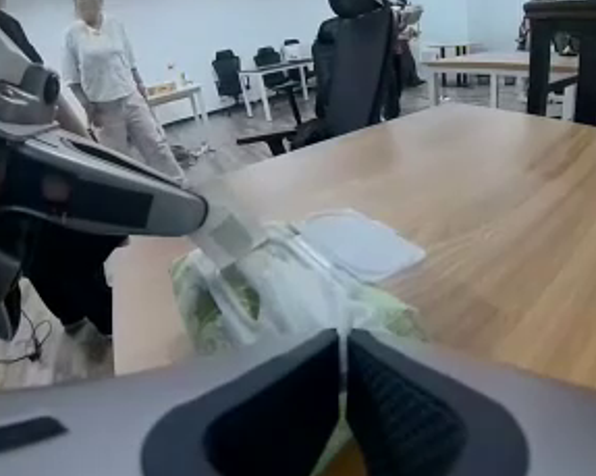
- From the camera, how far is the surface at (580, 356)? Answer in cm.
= 15.2
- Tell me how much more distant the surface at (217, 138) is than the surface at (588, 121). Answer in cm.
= 339.5
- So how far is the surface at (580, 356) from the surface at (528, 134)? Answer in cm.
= 46.3
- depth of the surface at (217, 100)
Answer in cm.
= 502.3
